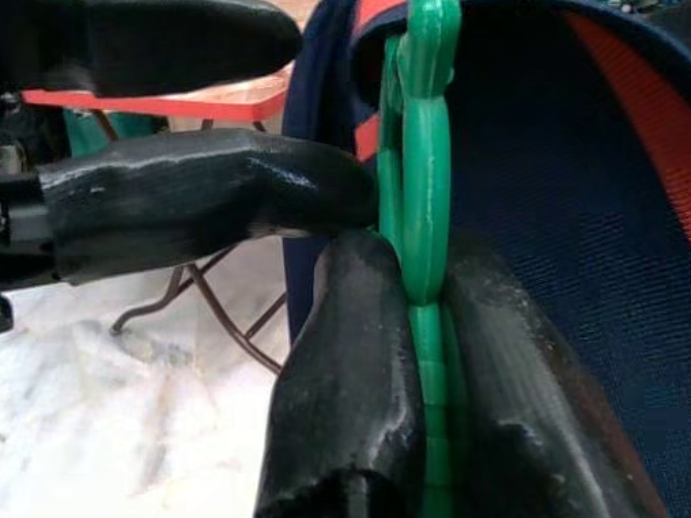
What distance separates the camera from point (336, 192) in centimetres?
10.1

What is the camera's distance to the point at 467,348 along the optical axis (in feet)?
0.210

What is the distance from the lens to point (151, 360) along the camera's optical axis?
1193 mm

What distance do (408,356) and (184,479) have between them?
98.3 centimetres

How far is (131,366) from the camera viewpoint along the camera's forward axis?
1180mm

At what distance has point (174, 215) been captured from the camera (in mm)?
94

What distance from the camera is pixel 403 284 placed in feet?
0.246

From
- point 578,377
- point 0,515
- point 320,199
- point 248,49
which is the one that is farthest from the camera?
point 0,515

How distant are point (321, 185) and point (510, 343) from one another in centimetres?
5.0

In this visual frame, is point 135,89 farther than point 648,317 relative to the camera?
Yes

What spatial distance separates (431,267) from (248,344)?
1.058 metres

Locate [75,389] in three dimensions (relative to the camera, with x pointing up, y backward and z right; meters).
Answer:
(-0.278, -1.126, -0.575)

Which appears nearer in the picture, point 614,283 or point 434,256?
point 434,256

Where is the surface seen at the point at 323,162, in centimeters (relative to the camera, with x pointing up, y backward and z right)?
(1.8, -10.1, -0.4)

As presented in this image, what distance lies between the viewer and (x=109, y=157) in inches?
3.67

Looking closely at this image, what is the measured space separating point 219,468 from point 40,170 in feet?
3.097

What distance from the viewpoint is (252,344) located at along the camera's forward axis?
1108 millimetres

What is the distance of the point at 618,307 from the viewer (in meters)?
0.111

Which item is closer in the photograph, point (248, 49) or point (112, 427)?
point (248, 49)

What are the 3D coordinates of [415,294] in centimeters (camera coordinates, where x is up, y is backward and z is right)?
(-0.5, -7.4, 0.9)

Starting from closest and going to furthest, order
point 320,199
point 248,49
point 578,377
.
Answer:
1. point 578,377
2. point 320,199
3. point 248,49

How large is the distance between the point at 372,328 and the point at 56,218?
59 mm

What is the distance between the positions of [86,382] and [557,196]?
1.219 m
